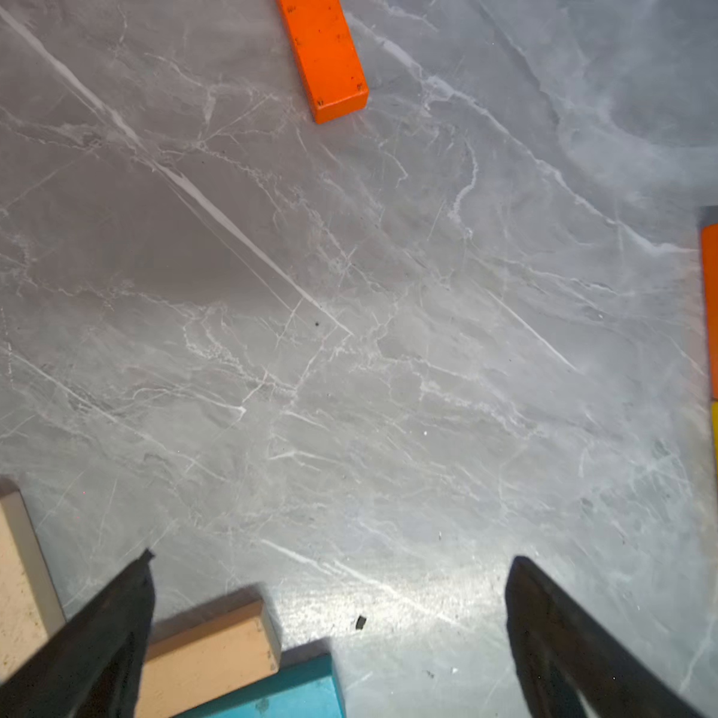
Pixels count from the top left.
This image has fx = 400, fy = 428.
[request] Please say if the spare tan block @ (x=206, y=658) is on the left or right of the tool.
[reply] Left.
[request] How far to the side of the end effector does the teal block @ (x=286, y=689) lie?
[reply] Left: 2.3 cm.
[request] pointing at the loose orange block @ (x=324, y=55): required horizontal and vertical move
[reply] Left: 0.4 cm, up: 12.2 cm.
[request] how much further forward from the fingertips to the teal block @ (x=286, y=689)
[reply] 4.7 cm.
